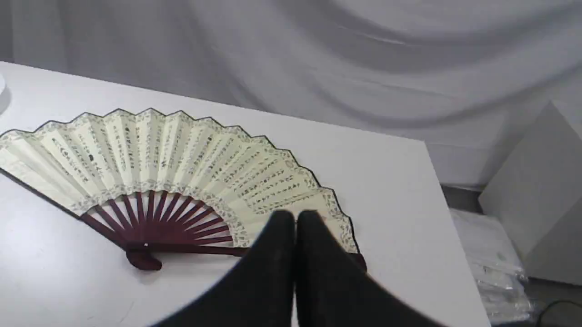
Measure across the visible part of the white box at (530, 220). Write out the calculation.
Physical size ≈ 57.1 cm
Opposite edges: (530, 128), (530, 276)
Size in the image = 276 - 128 = 148 px
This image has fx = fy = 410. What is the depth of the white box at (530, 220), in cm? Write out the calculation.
Depth = focal length × physical size / size in the image = 410 × 57.1 / 148 = 158.2 cm
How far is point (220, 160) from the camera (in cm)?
70.1
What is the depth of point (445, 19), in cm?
143.9
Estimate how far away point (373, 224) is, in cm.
67.6
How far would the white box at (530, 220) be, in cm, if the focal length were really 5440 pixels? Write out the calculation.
Depth = focal length × physical size / size in the image = 5440 × 57.1 / 148 = 2098.8 cm
